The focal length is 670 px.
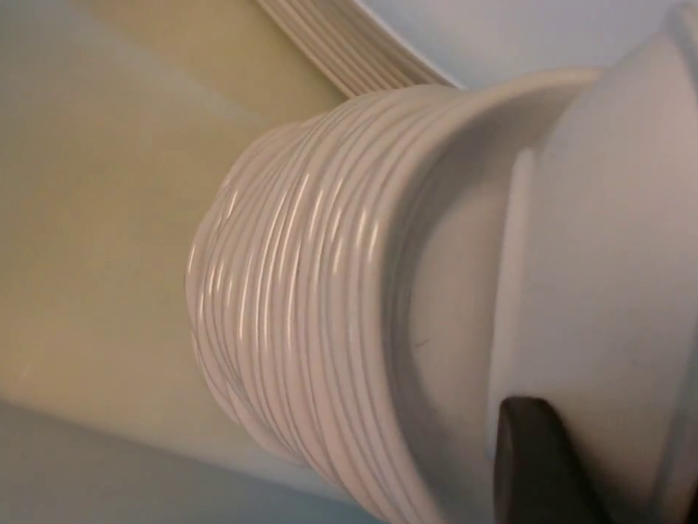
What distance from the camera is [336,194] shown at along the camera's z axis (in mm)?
171

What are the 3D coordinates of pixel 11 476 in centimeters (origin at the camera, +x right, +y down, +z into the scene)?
(-12.5, 7.9, 25.0)

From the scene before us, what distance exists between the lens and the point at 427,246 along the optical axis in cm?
16.0

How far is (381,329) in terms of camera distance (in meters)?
0.15

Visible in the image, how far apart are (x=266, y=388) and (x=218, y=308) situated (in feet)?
0.12

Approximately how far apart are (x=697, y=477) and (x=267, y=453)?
0.23m

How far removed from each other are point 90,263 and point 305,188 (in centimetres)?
11.9

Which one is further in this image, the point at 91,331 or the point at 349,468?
the point at 91,331

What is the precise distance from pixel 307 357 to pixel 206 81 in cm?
15.1

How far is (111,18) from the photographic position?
0.845ft

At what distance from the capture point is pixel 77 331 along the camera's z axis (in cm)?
25.9

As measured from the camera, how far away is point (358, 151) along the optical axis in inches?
6.90

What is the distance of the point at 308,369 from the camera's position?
0.565 ft

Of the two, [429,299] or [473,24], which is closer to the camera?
[429,299]

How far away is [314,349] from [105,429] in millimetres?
138

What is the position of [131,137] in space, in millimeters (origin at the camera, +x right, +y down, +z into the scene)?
(-85, -48, 265)

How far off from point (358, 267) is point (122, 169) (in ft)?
0.48

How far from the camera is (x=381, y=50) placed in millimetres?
218

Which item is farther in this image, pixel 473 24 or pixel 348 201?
pixel 473 24

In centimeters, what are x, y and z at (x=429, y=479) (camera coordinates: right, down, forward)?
(1.9, 5.0, 15.4)

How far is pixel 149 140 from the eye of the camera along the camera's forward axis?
10.55 inches
